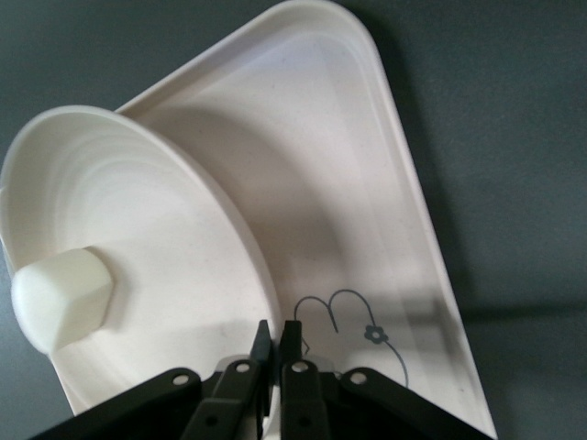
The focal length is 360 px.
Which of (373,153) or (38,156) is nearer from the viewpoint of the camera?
(373,153)

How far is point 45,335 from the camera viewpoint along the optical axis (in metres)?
0.20

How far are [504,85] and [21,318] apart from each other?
0.26 metres

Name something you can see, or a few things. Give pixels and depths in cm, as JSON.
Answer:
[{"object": "line drawing", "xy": [353, 321], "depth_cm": 16.5}]

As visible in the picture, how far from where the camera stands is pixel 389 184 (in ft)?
0.47

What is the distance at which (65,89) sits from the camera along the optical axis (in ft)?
0.72

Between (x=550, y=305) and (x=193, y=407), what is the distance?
0.13 m

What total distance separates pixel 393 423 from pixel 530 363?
0.08 meters

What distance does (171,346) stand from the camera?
0.676 ft

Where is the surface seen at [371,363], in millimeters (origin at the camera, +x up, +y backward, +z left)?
(-67, -167, -35)

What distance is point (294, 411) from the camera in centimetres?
8.9

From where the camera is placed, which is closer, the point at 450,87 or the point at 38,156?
the point at 450,87

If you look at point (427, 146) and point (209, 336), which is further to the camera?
point (209, 336)

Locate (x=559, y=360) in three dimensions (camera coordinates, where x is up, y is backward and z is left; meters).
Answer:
(-0.053, -0.134, -0.101)

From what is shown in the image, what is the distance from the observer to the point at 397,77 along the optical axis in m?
0.14

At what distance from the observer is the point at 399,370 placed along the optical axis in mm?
161

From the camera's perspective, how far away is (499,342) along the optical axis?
14.2cm

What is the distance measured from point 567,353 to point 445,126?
0.10 meters
